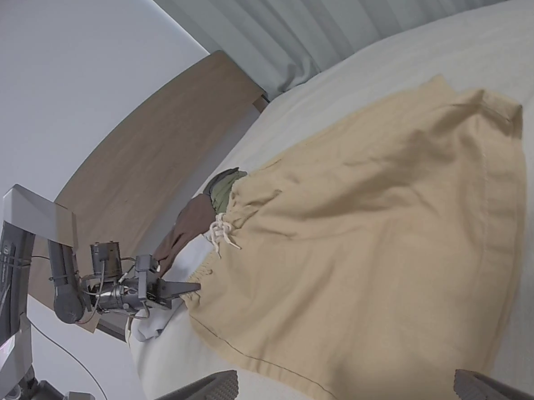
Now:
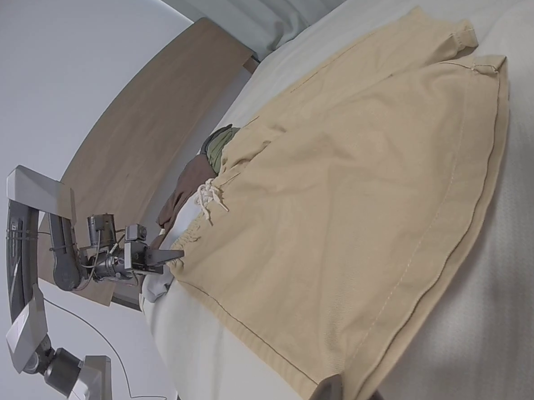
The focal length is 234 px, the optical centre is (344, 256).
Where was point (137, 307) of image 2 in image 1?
[124, 342]
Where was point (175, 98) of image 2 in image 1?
[183, 129]
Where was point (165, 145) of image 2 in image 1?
[168, 175]
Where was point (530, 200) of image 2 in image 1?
out of view
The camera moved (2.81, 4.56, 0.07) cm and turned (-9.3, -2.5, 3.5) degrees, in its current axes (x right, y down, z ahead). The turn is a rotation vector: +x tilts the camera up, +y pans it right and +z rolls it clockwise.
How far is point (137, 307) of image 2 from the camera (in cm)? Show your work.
Match in image 1: (124, 342)
Lens distortion: too large to triangulate
Depth ≈ 76.1 cm
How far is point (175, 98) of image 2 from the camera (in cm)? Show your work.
Match in image 1: (183, 129)
Lens distortion: too large to triangulate
Depth ≈ 81.4 cm
